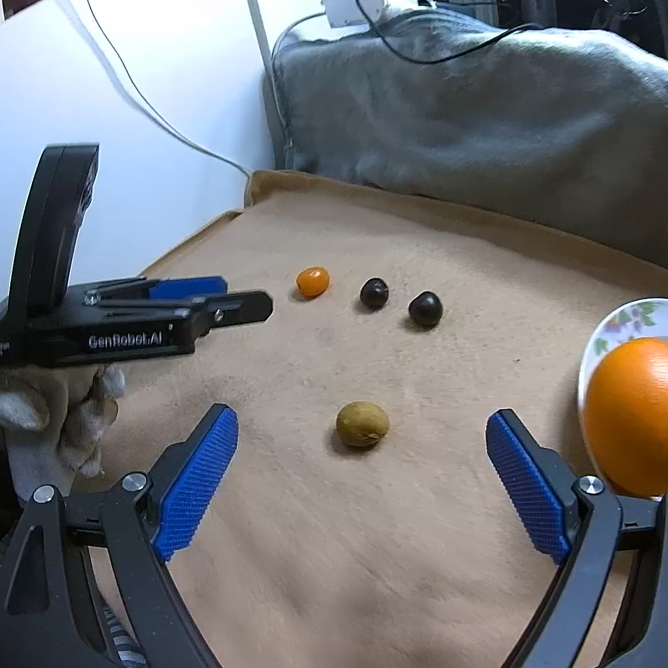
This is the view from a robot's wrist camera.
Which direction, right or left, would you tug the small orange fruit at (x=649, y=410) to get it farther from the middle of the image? right
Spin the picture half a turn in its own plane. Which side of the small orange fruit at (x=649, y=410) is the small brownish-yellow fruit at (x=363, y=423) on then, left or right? right
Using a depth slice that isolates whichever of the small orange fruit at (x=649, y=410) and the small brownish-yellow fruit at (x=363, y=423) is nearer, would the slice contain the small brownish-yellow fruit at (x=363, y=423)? no
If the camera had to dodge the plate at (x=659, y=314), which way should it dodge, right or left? left
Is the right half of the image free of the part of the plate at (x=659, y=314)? no
